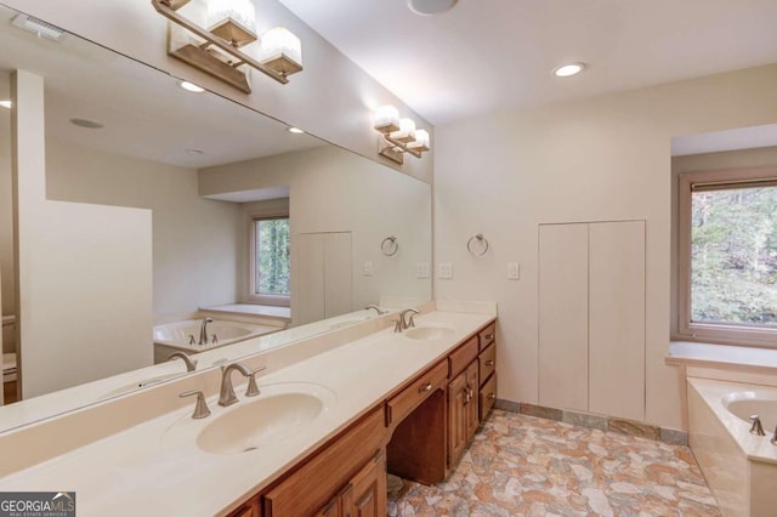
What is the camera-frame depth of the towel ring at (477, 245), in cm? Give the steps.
Edges: (477, 233), (477, 258)
Actual size across the line of sight ≈ 19.3 cm
Size in the image = 258 - 233 = 25 px
Focal length ≈ 360 px
Distance = focal length × actual size / size in the image = 360 × 19.3 / 25 = 277.9 cm
